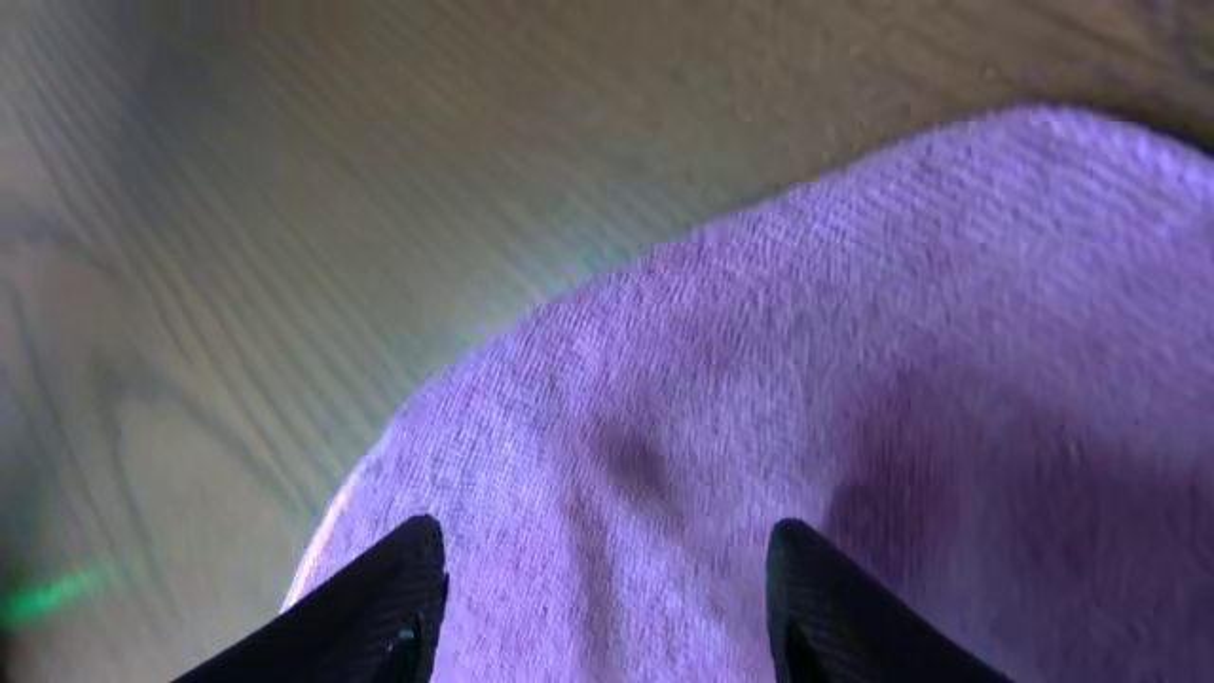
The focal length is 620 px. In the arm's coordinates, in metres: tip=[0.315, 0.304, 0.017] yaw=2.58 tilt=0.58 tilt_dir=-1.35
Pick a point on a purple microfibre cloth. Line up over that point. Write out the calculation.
Purple microfibre cloth: at (900, 363)
Spot straight below the gripper: (648, 524)
Error right in the picture ≈ 0.042 m
Error up in the picture ≈ 0.031 m
Picture right, in the arm's axes = (cos(yaw), sin(yaw)) = (cos(2.58), sin(2.58)) = (-0.846, 0.533)
Picture up, in the arm's axes = (-sin(yaw), cos(yaw)) = (-0.533, -0.846)
Move = error right × picture right + error up × picture up = 0.042 × (-0.846, 0.533) + 0.031 × (-0.533, -0.846) = (-0.052, -0.004) m
New position = tip + move = (0.315, 0.304) + (-0.052, -0.004) = (0.263, 0.300) m
Distance to move = √((-0.052)² + (-0.004)²) = 0.052 m
Lined up before moving (within 0.02 m)? 0.052 ≥ 0.02, so no
